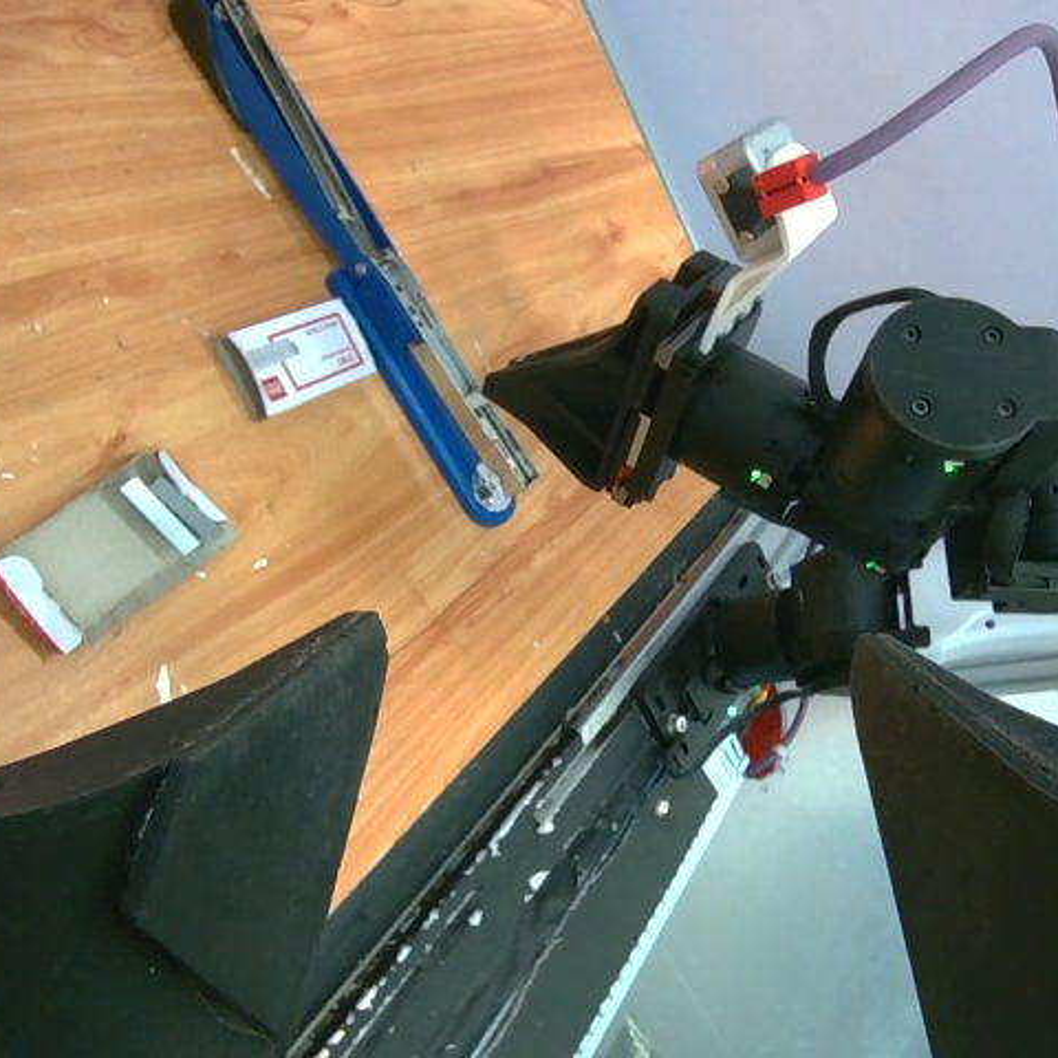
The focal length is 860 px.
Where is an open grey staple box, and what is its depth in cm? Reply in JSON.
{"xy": [100, 554], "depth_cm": 31.5}
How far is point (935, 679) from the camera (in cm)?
11.5
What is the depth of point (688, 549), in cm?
62.9
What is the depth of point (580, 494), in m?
0.54
